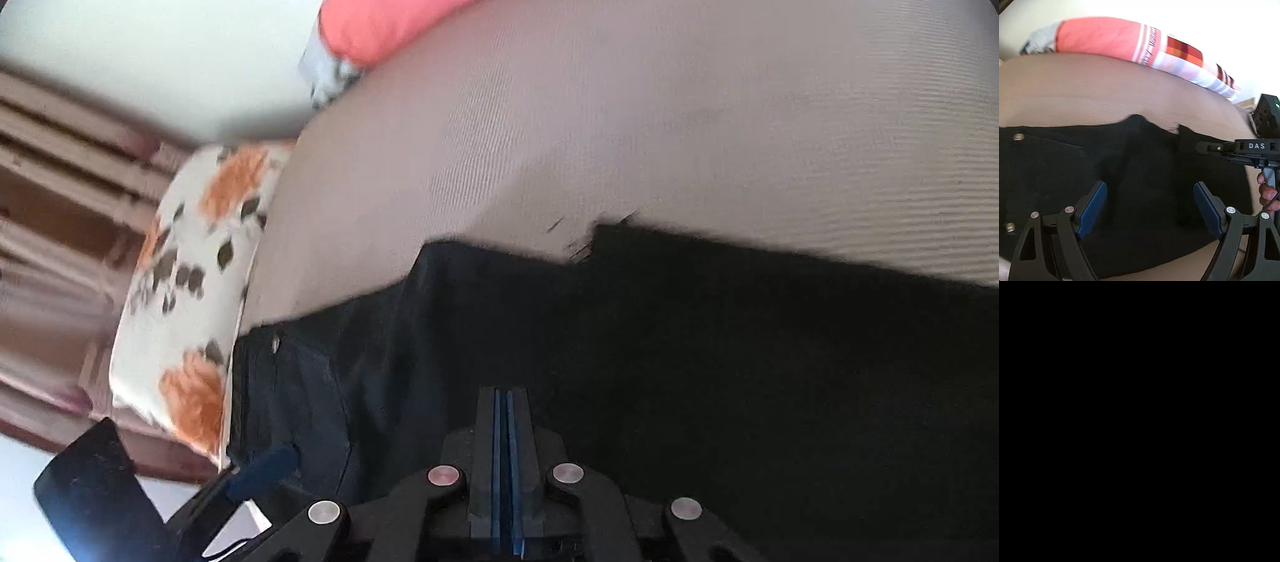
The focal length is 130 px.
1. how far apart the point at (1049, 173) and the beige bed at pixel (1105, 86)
23.5 centimetres
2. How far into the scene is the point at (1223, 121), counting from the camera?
43.4 centimetres
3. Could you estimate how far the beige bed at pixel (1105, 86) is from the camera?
29.7 centimetres
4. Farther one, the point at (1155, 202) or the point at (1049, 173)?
the point at (1155, 202)
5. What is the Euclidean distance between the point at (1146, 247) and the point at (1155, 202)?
6.9 centimetres
